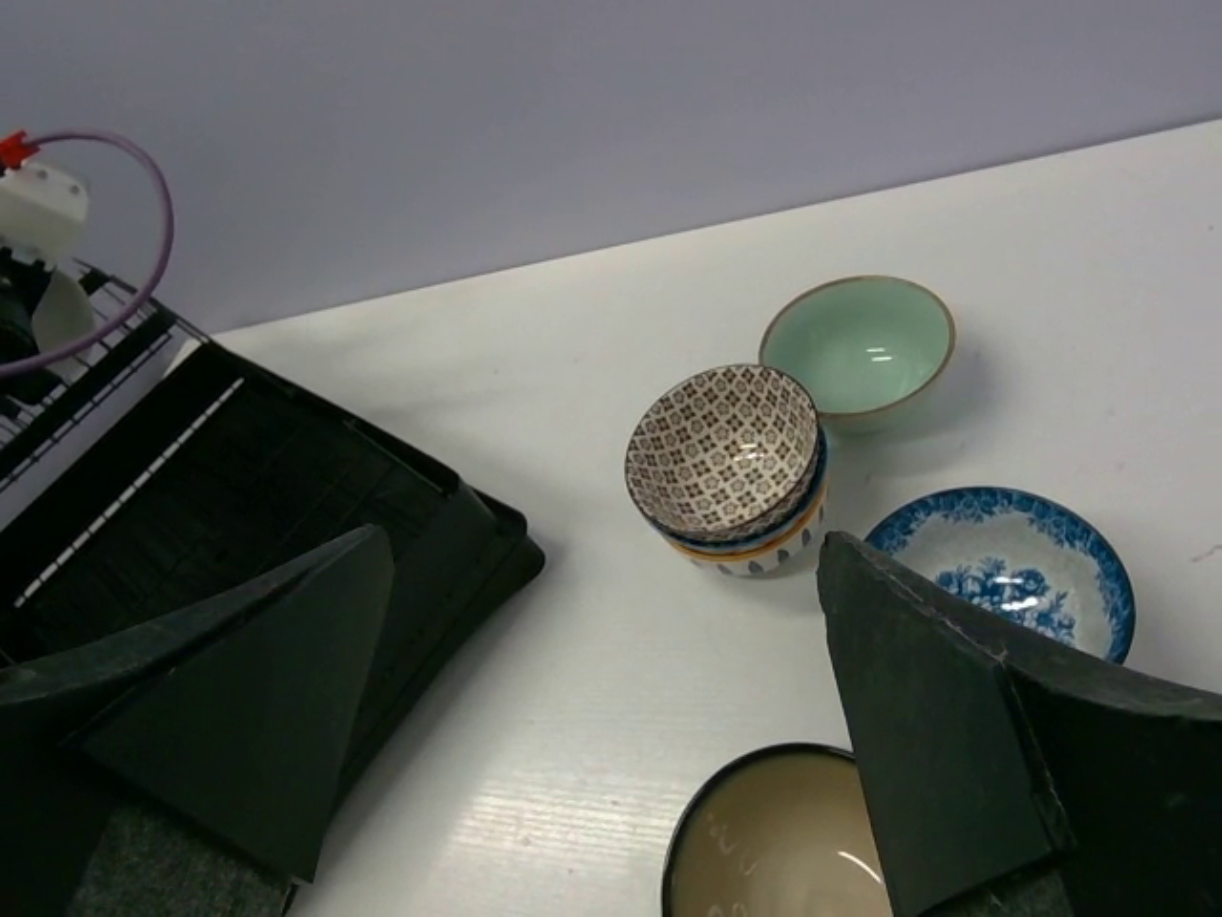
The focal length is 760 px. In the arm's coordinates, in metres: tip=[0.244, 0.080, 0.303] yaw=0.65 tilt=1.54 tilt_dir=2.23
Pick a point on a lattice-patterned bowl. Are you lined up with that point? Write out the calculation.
Lattice-patterned bowl: pixel (718, 467)
Going straight down, the gripper lands at: (828, 828)
Gap right in the picture ≈ -0.029 m
Gap up in the picture ≈ 0.192 m
Picture right, in the arm's axes = (cos(yaw), sin(yaw)) = (cos(0.65), sin(0.65)) = (0.796, 0.605)
Picture up, in the arm's axes = (-sin(yaw), cos(yaw)) = (-0.605, 0.796)
Move = gap right * picture right + gap up * picture up = -0.029 * (0.796, 0.605) + 0.192 * (-0.605, 0.796) = (-0.139, 0.135) m
Target = tip + move = (0.244, 0.080) + (-0.139, 0.135) = (0.105, 0.215) m
Length of the move = sqrt((-0.139)^2 + 0.135^2) = 0.194 m
Lined up (within 0.02 m)? 0.194 >= 0.02, so no
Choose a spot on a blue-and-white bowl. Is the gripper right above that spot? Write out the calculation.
Blue-and-white bowl: pixel (1012, 553)
Going straight down, the gripper lands at: (828, 828)
Gap right in the picture ≈ 0.112 m
Gap up in the picture ≈ 0.116 m
Picture right, in the arm's axes = (cos(yaw), sin(yaw)) = (cos(0.65), sin(0.65)) = (0.796, 0.605)
Picture up, in the arm's axes = (-sin(yaw), cos(yaw)) = (-0.605, 0.796)
Move = gap right * picture right + gap up * picture up = 0.112 * (0.796, 0.605) + 0.116 * (-0.605, 0.796) = (0.019, 0.160) m
Target = tip + move = (0.244, 0.080) + (0.019, 0.160) = (0.263, 0.240) m
Length of the move = sqrt(0.019^2 + 0.160^2) = 0.161 m
Lined up (within 0.02 m)? 0.161 >= 0.02, so no
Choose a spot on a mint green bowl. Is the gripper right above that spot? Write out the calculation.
Mint green bowl: pixel (867, 342)
Going straight down, the gripper lands at: (828, 828)
Gap right in the picture ≈ 0.072 m
Gap up in the picture ≈ 0.295 m
Picture right, in the arm's axes = (cos(yaw), sin(yaw)) = (cos(0.65), sin(0.65)) = (0.796, 0.605)
Picture up, in the arm's axes = (-sin(yaw), cos(yaw)) = (-0.605, 0.796)
Move = gap right * picture right + gap up * picture up = 0.072 * (0.796, 0.605) + 0.295 * (-0.605, 0.796) = (-0.121, 0.278) m
Target = tip + move = (0.244, 0.080) + (-0.121, 0.278) = (0.123, 0.358) m
Length of the move = sqrt((-0.121)^2 + 0.278^2) = 0.303 m
Lined up (within 0.02 m)? 0.303 >= 0.02, so no
